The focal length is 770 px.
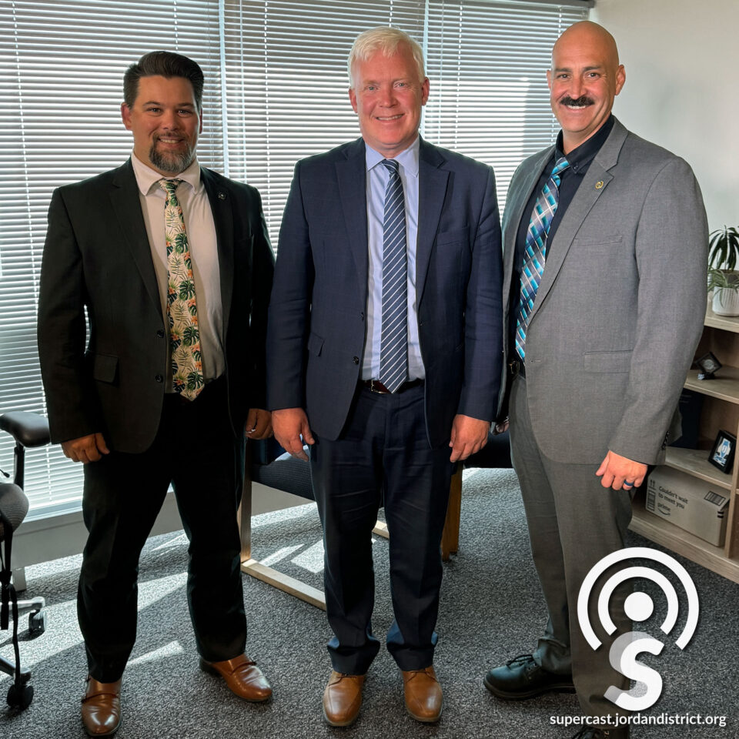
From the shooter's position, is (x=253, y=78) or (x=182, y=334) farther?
(x=253, y=78)

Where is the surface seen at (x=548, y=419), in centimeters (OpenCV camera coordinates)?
(46, 13, 198)

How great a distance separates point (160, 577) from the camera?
301 cm

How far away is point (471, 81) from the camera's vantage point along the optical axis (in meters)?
3.81

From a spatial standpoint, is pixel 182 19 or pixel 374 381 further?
pixel 182 19

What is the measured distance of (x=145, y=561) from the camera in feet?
10.3

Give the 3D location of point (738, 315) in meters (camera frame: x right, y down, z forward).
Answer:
(1.46, -0.21, 3.04)

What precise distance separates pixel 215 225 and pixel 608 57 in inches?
43.6

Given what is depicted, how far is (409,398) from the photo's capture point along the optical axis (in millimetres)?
2039

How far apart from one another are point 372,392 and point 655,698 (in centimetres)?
123

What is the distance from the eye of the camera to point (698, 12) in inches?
133

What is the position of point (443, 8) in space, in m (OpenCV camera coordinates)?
(0.35, -1.70, 3.63)

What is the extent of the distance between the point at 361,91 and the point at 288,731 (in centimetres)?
177

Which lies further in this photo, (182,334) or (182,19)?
(182,19)

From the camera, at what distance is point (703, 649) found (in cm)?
256

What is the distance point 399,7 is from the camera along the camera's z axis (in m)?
3.51

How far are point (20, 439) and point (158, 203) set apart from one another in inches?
36.3

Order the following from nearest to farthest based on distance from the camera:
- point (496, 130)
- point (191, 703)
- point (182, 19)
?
point (191, 703), point (182, 19), point (496, 130)

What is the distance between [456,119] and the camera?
3.82 m

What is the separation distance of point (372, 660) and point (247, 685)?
0.38 meters

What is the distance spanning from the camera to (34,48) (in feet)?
9.01

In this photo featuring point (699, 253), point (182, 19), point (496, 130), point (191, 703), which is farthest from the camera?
point (496, 130)

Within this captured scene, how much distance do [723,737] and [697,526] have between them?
112 cm
